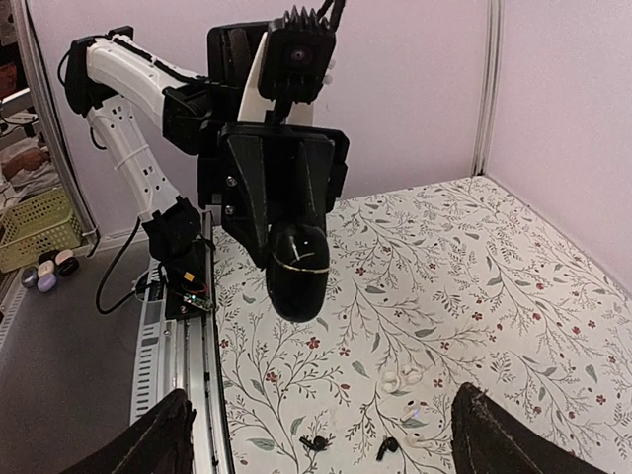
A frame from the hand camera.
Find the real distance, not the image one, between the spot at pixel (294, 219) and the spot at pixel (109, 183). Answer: It's about 0.658 meters.
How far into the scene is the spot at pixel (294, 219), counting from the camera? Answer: About 0.166 meters.
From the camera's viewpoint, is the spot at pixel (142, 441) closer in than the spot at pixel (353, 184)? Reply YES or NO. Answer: YES.
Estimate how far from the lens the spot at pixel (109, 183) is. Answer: Looks like 0.638 meters.
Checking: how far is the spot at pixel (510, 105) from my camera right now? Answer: 0.696 meters, roughly.
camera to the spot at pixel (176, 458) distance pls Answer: Depth: 0.076 meters.
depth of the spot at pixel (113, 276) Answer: Roughly 0.583 meters from the viewpoint.
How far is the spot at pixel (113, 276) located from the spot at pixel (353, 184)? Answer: Roughly 0.581 meters in a straight line.
